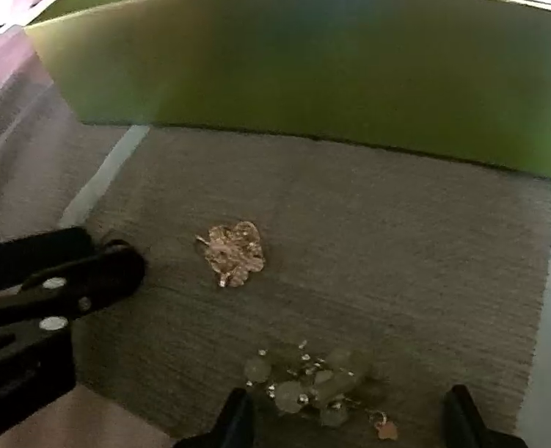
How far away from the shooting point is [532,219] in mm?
142

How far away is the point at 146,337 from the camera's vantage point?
0.152 m

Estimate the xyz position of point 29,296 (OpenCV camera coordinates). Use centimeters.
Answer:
(-7.2, 1.8, 11.5)

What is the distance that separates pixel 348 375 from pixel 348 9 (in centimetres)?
11.2

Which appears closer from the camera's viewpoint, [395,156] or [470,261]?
[470,261]

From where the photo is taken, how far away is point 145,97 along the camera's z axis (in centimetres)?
20.8

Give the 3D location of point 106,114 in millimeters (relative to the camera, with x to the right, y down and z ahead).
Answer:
(-94, -61, 233)

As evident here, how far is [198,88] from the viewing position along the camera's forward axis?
0.620 ft

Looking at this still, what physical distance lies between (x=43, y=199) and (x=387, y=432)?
19.8cm

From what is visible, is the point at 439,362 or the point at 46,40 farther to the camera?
the point at 46,40

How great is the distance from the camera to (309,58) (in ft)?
0.504

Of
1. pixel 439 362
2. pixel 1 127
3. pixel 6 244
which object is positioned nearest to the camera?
pixel 439 362

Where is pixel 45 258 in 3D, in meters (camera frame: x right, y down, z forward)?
(-0.095, 0.011, 0.169)

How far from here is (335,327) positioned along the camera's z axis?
13.7cm

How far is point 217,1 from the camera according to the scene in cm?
14.7

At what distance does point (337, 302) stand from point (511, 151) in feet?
0.277

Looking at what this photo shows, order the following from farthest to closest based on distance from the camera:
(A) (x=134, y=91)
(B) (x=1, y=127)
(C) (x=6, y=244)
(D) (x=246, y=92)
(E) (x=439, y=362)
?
(B) (x=1, y=127), (A) (x=134, y=91), (D) (x=246, y=92), (C) (x=6, y=244), (E) (x=439, y=362)

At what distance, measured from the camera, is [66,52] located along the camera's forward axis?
7.82 inches

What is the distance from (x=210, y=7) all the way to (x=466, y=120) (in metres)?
0.099

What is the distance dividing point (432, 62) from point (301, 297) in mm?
88

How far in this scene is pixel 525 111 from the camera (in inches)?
5.15

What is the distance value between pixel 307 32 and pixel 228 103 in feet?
0.186

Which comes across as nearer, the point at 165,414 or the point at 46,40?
the point at 165,414
